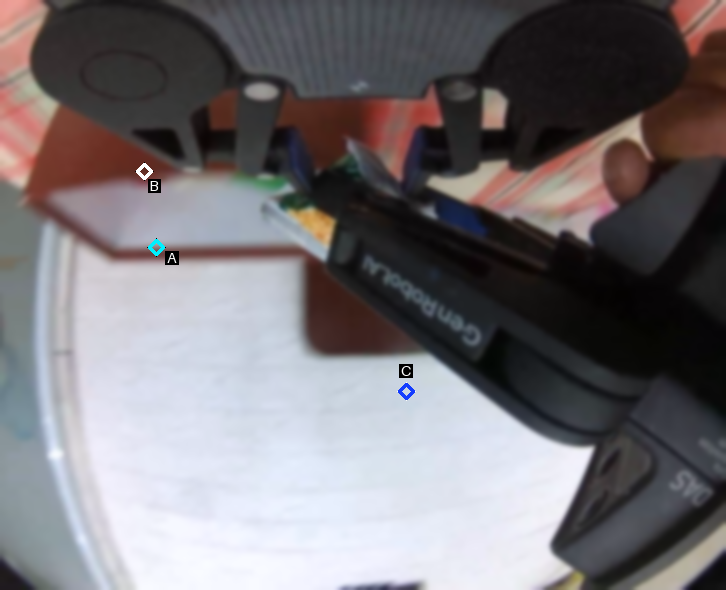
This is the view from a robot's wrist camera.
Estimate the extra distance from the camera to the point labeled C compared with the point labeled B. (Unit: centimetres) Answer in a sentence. The point labeled C sits 36.7 centimeters further back.
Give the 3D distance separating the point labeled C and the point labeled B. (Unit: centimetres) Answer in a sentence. I'd say 51.6 centimeters.
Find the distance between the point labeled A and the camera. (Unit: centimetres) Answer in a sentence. I'd say 35.8 centimeters.
